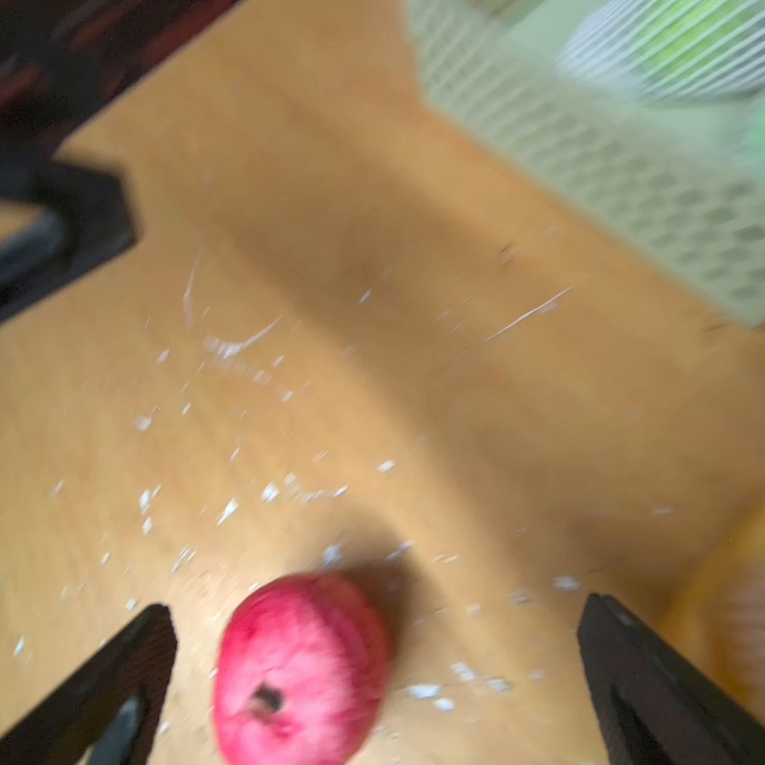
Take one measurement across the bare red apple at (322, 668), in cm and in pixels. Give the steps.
Real span: about 6.9 cm
Edge pixels: (216, 668), (391, 668)
Apparent span = 391 - 216 = 175 px
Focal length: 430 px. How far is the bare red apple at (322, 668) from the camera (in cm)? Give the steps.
Depth = focal length * real span / apparent span = 430 * 6.9 / 175 = 17.0 cm
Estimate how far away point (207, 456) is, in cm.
27.0
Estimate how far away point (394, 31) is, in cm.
37.9
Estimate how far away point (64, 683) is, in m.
0.071
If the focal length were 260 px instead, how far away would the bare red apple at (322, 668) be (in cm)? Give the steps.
Depth = focal length * real span / apparent span = 260 * 6.9 / 175 = 10.3 cm
